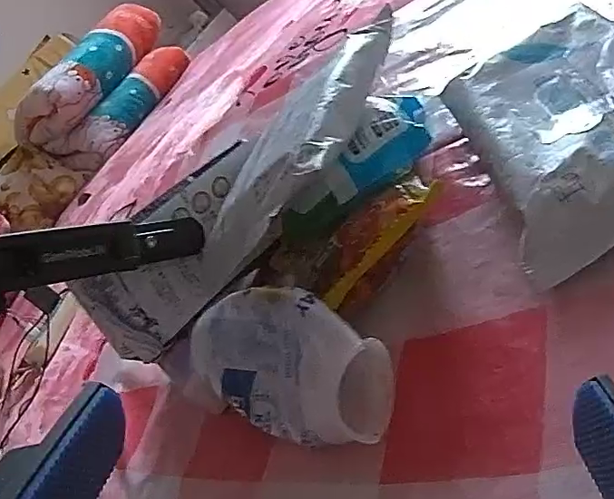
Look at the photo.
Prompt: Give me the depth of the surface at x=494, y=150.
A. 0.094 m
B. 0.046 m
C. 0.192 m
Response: C

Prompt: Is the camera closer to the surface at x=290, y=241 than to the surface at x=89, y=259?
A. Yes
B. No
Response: B

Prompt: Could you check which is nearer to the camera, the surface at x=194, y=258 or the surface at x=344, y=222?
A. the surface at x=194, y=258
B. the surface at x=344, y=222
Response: B

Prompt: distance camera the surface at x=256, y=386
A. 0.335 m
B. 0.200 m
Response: B

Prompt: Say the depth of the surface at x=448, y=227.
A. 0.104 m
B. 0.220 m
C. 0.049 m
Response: B

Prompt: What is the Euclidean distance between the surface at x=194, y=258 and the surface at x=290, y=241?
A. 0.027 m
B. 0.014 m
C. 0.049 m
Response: C

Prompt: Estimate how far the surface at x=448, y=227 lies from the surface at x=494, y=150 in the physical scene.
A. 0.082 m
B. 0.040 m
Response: B

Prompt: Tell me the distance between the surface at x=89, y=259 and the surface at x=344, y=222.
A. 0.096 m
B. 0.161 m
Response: A

